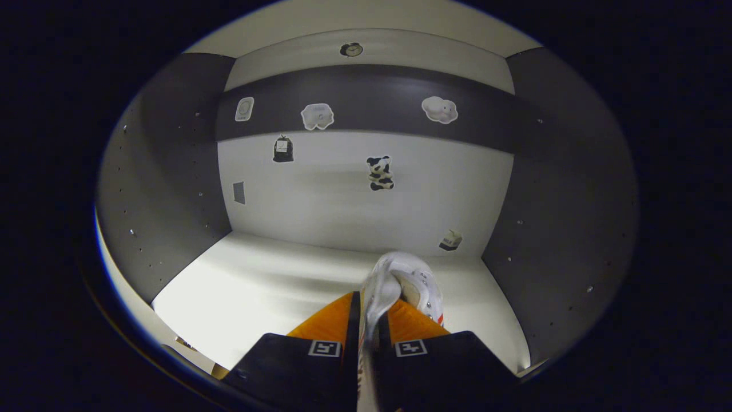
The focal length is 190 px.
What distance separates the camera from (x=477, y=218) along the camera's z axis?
0.24 meters

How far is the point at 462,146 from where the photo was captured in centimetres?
19.8

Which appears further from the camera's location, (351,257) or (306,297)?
(351,257)

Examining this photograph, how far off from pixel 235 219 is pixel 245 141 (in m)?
0.17

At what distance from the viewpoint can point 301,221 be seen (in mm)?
270

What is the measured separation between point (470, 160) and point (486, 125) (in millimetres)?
65

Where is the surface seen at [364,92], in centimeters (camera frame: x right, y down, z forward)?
(-0.3, -16.1, 17.7)

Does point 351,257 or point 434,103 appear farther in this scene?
point 351,257

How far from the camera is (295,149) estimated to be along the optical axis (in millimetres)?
217

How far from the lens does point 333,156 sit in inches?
8.64

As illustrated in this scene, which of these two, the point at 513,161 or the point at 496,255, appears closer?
the point at 513,161

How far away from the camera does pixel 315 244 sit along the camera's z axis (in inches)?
11.41

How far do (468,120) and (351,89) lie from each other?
0.501 ft

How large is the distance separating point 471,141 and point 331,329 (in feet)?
0.86

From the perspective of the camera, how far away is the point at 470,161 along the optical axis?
0.675 ft

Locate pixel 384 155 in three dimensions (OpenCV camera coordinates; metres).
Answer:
(0.021, -0.077, 0.215)

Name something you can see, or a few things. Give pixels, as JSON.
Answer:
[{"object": "white lace-up sneaker", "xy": [403, 280]}]

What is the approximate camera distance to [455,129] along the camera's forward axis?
0.617 feet
